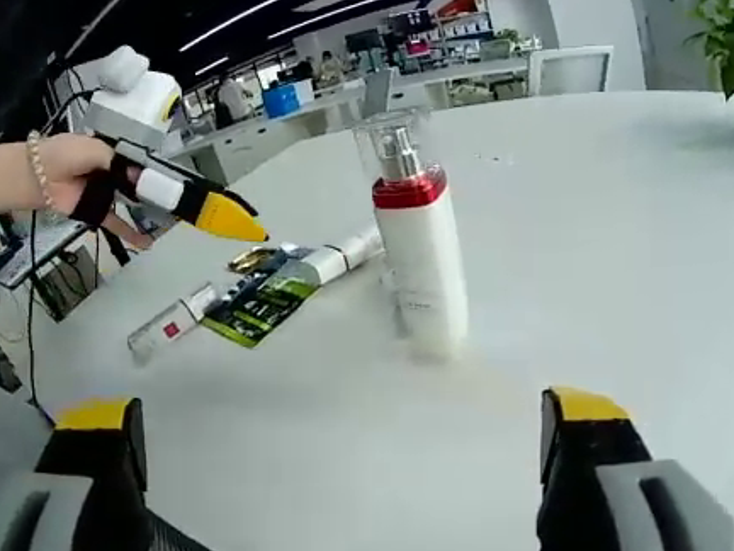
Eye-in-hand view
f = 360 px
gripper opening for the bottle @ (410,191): 4.2 cm
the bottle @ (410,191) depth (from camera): 18.3 cm
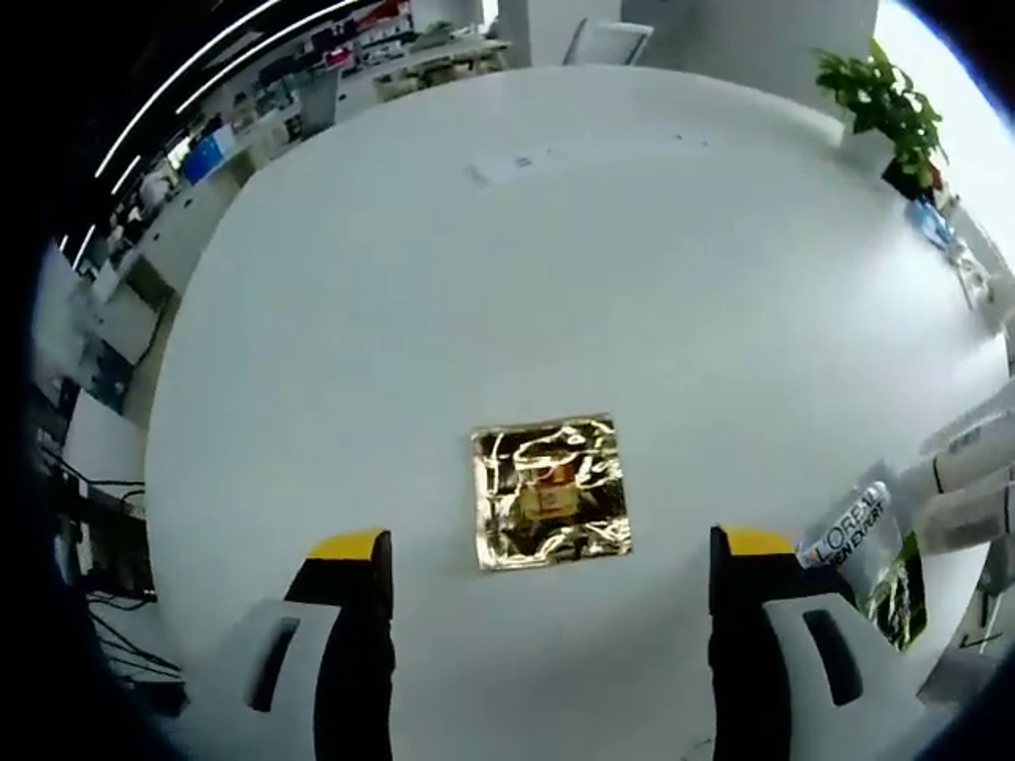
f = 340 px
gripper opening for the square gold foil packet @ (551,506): 6.3 cm
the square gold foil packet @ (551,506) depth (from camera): 13.4 cm
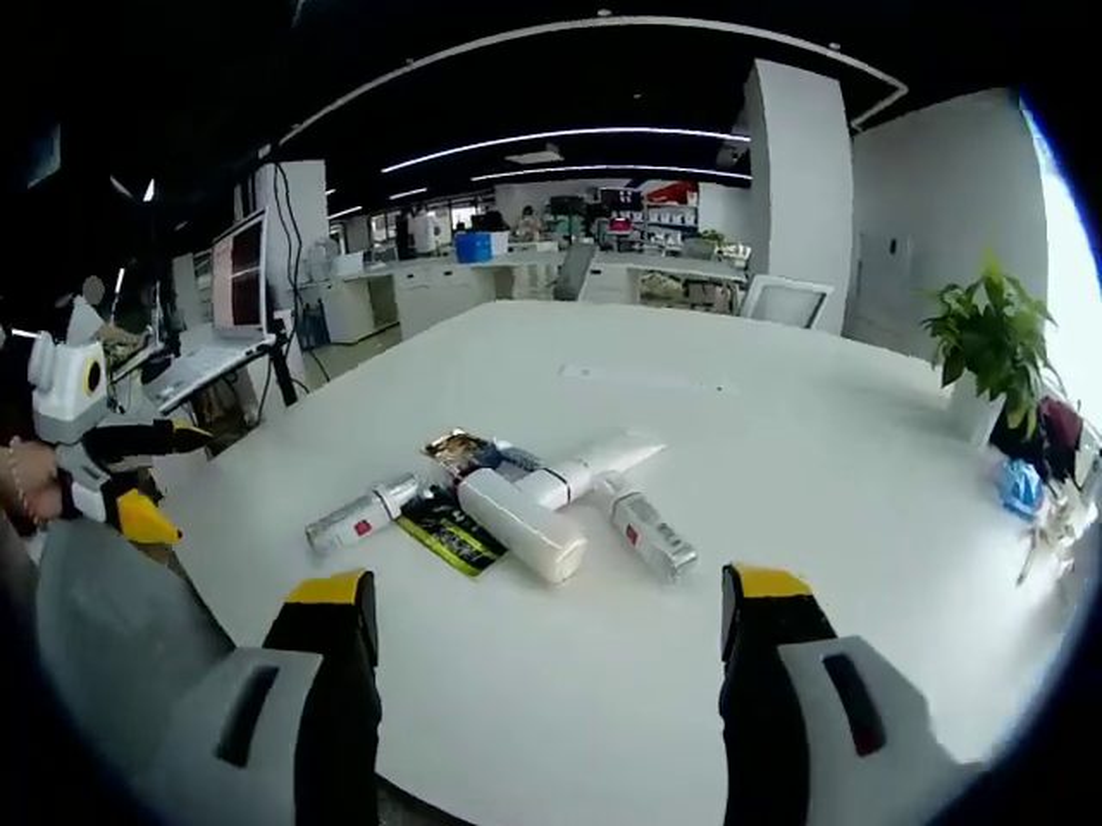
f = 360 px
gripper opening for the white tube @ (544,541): 4.5 cm
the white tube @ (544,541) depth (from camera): 24.8 cm
